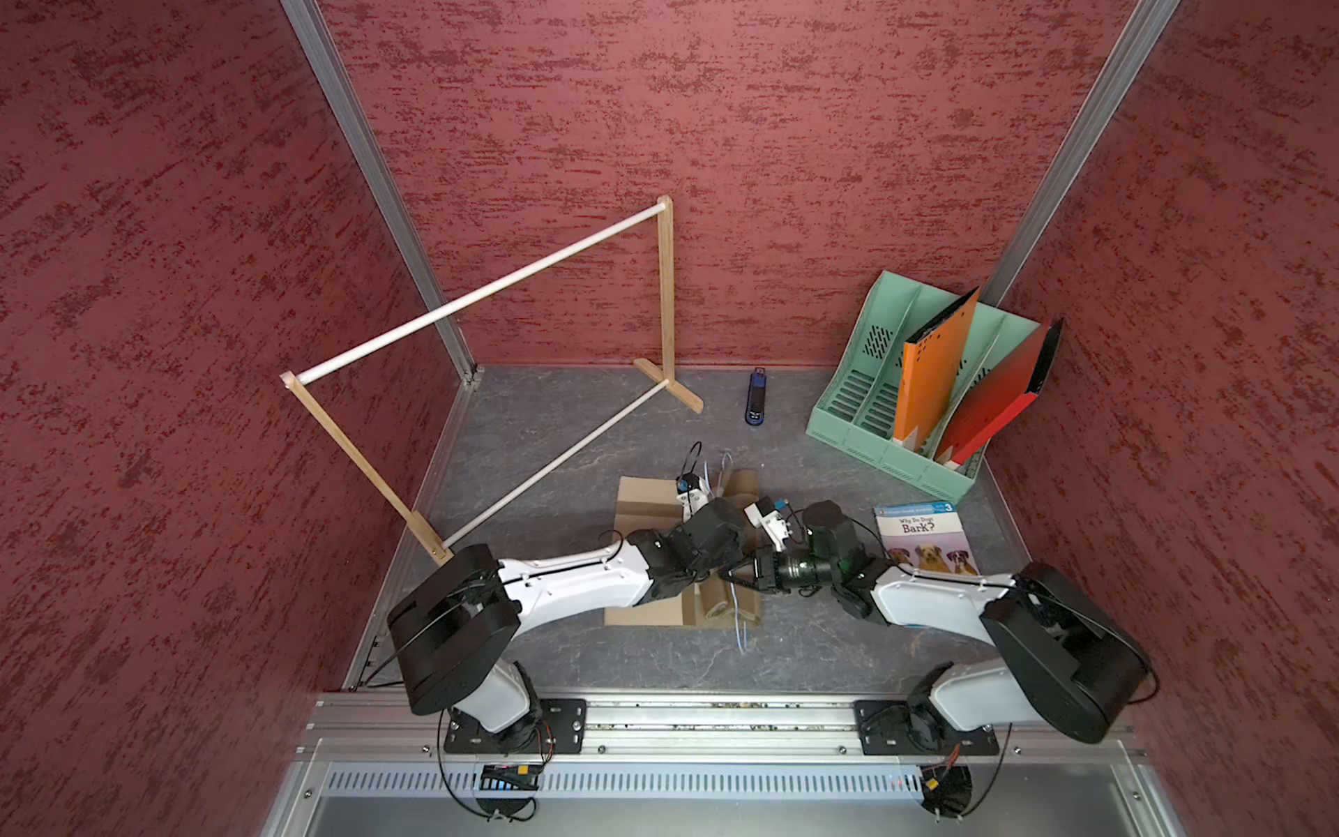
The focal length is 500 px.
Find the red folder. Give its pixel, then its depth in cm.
(1036, 352), 83.6 cm
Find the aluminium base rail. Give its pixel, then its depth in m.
(820, 730), 0.766 m
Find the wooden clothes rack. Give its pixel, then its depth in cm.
(439, 548), 89.6 cm
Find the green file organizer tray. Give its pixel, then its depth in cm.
(854, 408), 115.1 cm
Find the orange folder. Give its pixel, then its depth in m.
(929, 365), 0.872 m
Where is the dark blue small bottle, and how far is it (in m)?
(754, 413), 1.120 m
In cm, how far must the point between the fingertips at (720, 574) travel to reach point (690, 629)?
11.8
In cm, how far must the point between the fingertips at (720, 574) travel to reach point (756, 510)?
11.8
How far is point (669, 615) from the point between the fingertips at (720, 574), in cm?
12.2
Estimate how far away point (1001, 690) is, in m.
0.534
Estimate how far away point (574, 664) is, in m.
0.814
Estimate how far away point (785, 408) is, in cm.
115.8
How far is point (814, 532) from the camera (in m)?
0.702
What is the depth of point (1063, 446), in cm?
90.2
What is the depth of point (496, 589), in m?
0.474
